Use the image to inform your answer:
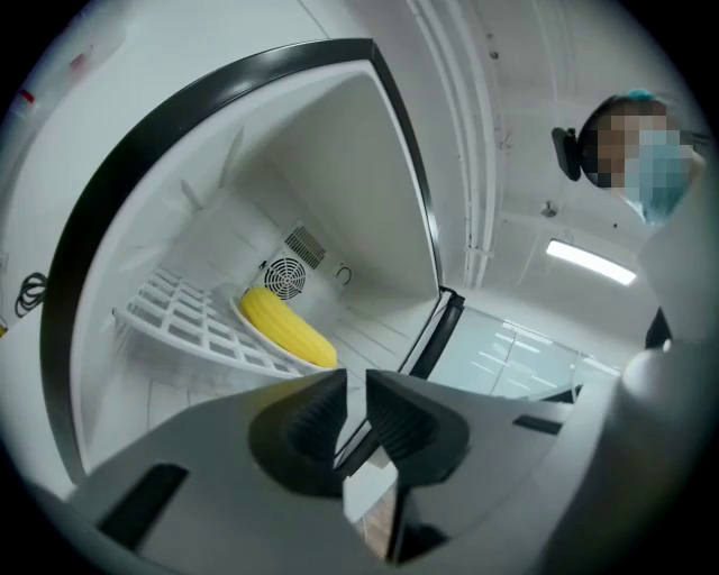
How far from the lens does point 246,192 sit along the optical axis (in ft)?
0.684

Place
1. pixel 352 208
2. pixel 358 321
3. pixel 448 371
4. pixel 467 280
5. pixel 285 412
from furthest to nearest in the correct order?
pixel 467 280 → pixel 448 371 → pixel 358 321 → pixel 352 208 → pixel 285 412

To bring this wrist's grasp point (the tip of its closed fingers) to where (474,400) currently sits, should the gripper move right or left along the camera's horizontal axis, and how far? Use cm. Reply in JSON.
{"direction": "right", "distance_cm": 3.8}

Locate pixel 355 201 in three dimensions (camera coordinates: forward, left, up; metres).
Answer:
(0.221, 0.007, 0.121)

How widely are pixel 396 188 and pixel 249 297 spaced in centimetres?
22.6

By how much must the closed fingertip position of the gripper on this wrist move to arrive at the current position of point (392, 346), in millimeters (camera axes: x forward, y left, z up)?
(216, -57, -64)

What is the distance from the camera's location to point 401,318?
13.65 inches

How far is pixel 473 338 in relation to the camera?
2289 mm

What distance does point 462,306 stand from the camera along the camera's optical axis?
1.071 ft

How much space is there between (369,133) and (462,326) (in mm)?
2937

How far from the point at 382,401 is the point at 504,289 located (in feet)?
11.035

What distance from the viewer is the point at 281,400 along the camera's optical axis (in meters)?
0.060

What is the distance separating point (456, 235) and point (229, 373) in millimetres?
2830

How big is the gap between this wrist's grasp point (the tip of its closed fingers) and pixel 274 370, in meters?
0.101

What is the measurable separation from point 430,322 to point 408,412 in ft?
0.951

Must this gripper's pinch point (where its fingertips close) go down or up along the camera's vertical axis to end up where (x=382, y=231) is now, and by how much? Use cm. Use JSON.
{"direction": "up", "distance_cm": 14.0}

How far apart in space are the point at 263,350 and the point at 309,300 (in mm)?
199

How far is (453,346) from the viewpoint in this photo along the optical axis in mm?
2365

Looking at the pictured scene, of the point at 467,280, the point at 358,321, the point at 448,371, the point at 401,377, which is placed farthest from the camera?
the point at 467,280

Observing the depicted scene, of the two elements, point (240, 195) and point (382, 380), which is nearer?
point (382, 380)

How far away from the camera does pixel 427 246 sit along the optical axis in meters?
0.224

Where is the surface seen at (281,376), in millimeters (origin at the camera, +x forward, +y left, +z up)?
(149, 79, -89)

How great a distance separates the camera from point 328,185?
0.216 metres

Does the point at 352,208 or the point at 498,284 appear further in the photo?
the point at 498,284

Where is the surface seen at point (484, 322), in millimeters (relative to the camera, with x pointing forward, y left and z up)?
(2317, -1980, -554)

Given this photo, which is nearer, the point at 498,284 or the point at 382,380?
the point at 382,380

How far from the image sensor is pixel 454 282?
111.86 inches
